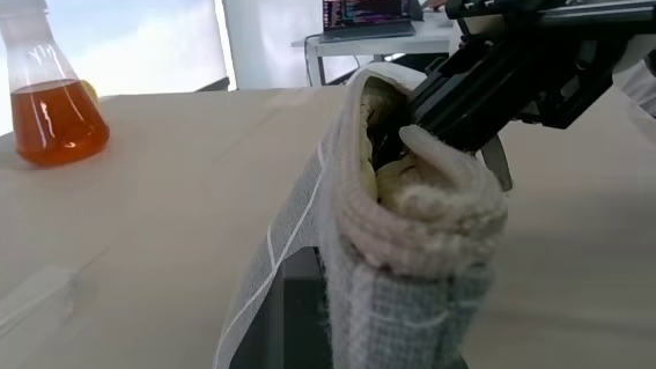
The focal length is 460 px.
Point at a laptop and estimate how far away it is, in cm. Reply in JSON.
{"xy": [367, 5], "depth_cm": 133.0}
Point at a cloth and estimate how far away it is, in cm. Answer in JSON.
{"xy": [405, 334], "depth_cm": 5.7}
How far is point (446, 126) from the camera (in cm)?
14.7
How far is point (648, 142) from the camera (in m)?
0.342
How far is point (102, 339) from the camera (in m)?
0.236
